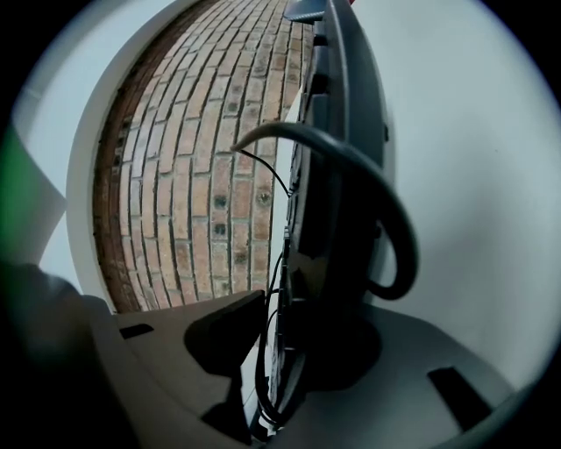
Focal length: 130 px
### How far is point (169, 274) from me, looking through this camera, in cm?
39.0cm

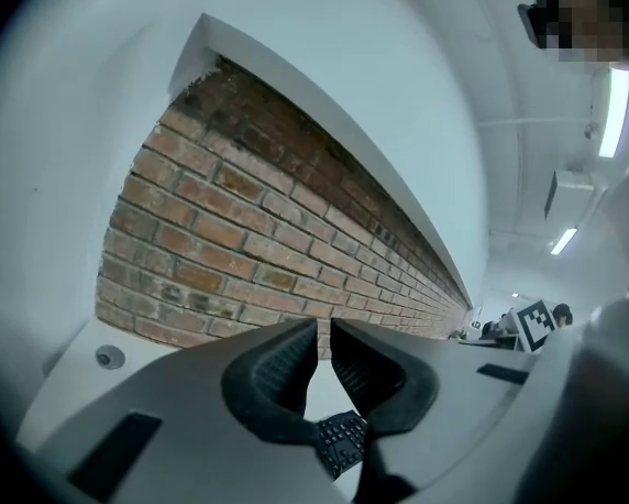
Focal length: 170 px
### How far is point (202, 292) from me, looking through this camera, in cm?
41.6cm

